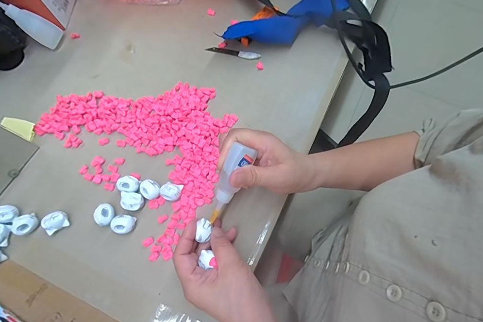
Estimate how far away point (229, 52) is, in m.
0.401
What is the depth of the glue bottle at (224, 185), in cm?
28.1
